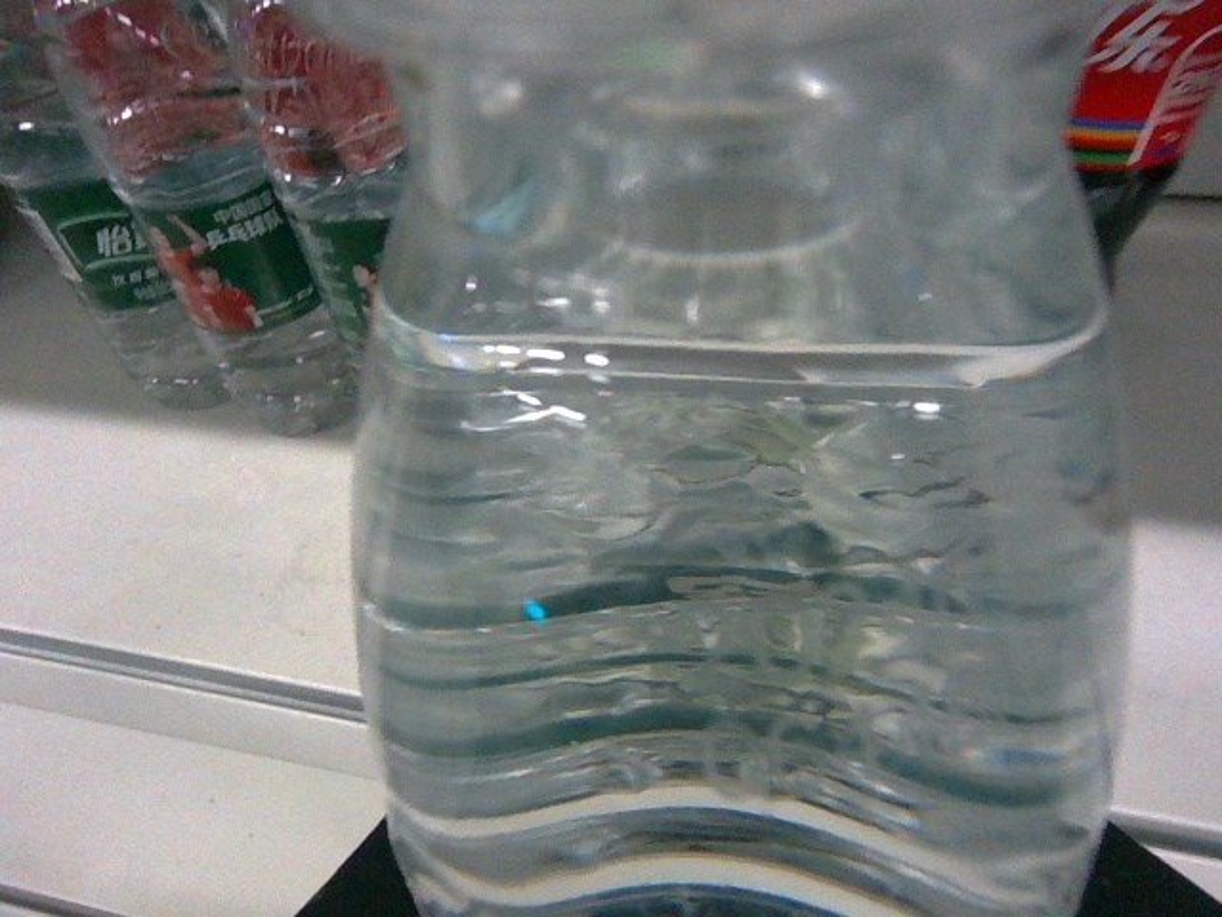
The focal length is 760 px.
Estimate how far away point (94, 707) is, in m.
0.28
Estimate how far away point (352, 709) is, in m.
0.26
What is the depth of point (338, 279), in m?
0.27
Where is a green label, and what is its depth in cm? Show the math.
Pixel: (231, 256)
Edge pixels: (209, 204), (258, 327)
Apparent size = sqrt((258 - 209)^2 + (327 - 204)^2) = 132 px
True size: about 5.0 cm
Distance = focal length * true size / apparent size = 760 * 5.0 / 132 = 28.8 cm
